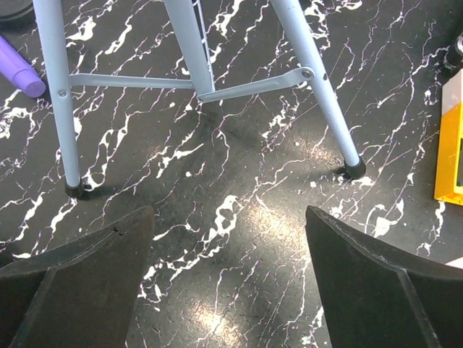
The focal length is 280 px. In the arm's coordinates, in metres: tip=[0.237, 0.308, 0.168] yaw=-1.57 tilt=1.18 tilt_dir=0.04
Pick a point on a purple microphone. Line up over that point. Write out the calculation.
Purple microphone: pixel (15, 68)
Where the gripper would land: (244, 241)
Offset right in the picture ~ -0.272 m
Offset up in the picture ~ 0.200 m
Picture right, in the arm's axes = (cos(yaw), sin(yaw)) = (cos(-1.57), sin(-1.57)) = (0.001, -1.000)
Picture up, in the arm's axes = (-sin(yaw), cos(yaw)) = (1.000, 0.001)
Move = offset right * picture right + offset up * picture up = -0.272 * (0.001, -1.000) + 0.200 * (1.000, 0.001) = (0.200, 0.272) m
New position = tip + move = (0.237, 0.308) + (0.200, 0.272) = (0.437, 0.580) m
Distance to move = sqrt(0.200**2 + 0.272**2) = 0.338 m
Lined up already (within 0.02 m)? 0.338 >= 0.02, so no
